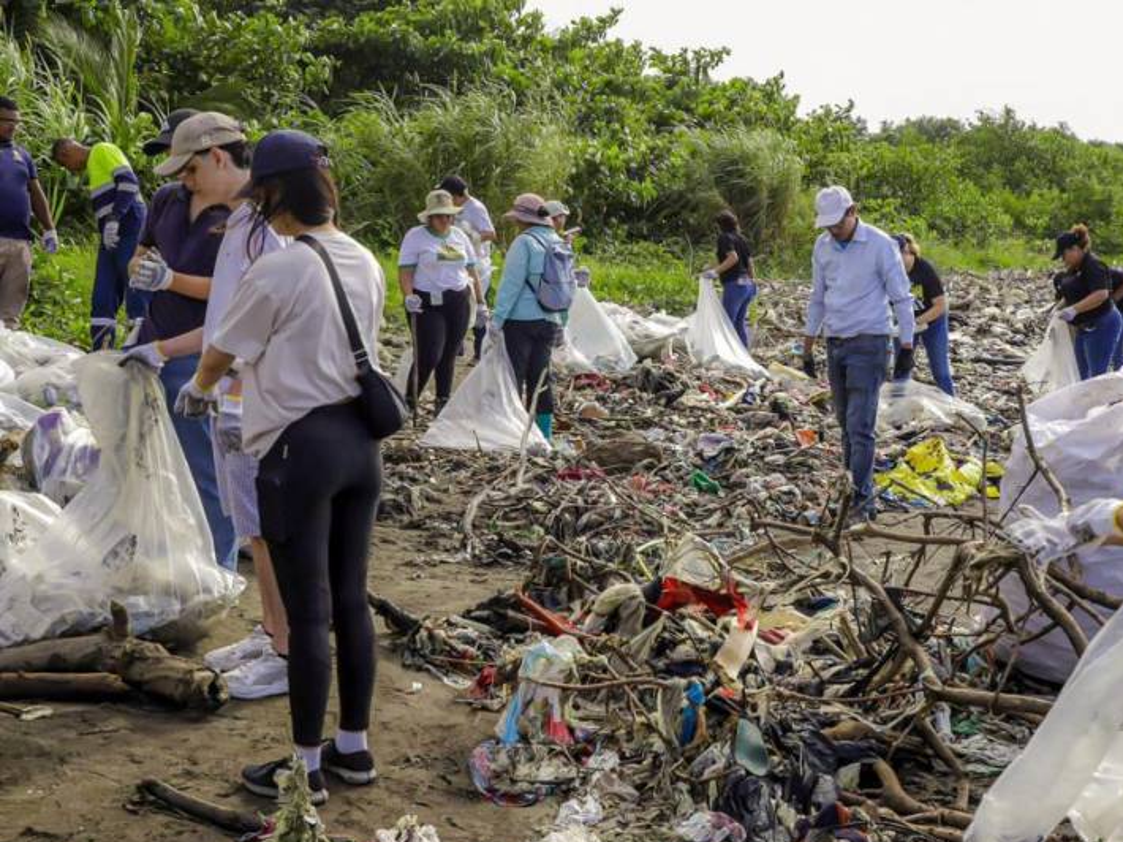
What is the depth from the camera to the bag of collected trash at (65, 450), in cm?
484.8
